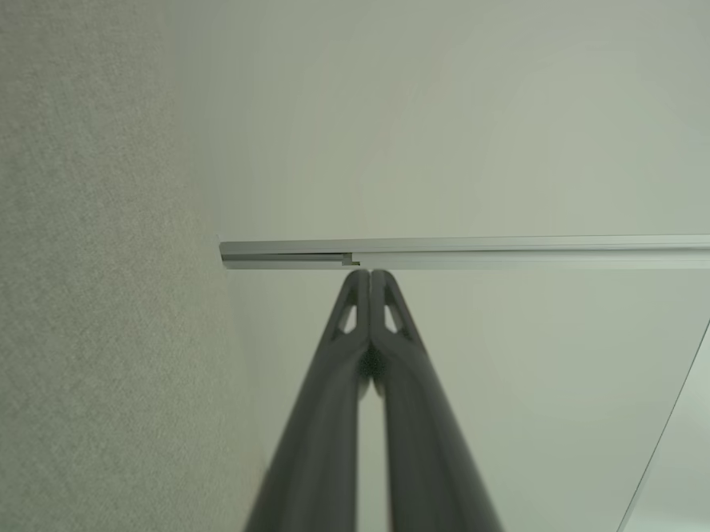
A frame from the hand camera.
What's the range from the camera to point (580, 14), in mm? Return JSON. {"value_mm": 548}
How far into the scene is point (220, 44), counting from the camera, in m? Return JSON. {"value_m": 0.598}
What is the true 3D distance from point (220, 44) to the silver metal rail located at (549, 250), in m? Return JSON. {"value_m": 0.667}
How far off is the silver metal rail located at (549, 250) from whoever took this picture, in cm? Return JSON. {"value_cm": 72.9}
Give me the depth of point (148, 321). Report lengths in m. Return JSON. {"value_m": 0.282}
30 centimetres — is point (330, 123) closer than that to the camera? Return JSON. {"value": false}
